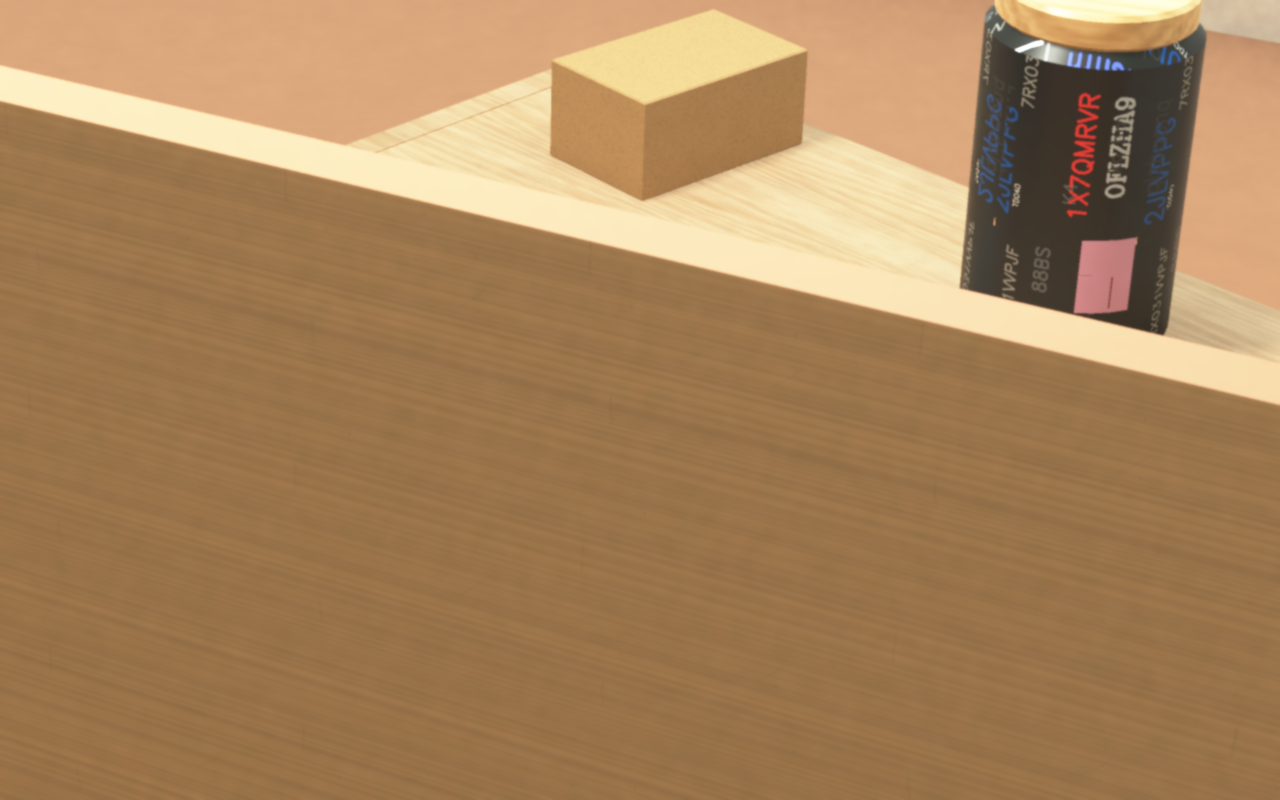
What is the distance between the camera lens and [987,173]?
1.175 meters

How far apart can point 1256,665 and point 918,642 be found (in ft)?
0.288

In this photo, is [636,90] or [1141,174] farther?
[636,90]

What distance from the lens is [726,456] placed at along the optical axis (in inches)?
29.39

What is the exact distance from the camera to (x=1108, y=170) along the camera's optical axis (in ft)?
3.763

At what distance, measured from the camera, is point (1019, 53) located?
3.739 feet

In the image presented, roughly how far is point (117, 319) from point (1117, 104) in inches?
18.40

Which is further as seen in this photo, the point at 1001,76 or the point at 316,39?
the point at 316,39

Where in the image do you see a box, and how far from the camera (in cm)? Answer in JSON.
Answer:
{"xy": [677, 103], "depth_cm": 131.2}

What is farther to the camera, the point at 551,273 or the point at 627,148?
the point at 627,148

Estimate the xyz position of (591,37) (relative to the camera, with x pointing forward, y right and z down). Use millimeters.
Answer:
(4236, -70, -525)

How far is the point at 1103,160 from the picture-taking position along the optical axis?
1.145 meters

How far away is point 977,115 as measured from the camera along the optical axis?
1181 millimetres

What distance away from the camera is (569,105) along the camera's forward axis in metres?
1.339

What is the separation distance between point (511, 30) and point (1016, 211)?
3.135 meters

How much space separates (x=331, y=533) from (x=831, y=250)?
50.8cm

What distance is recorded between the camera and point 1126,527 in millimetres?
704

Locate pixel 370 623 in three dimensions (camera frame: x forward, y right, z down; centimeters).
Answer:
(82.6, -7.6, 6.3)
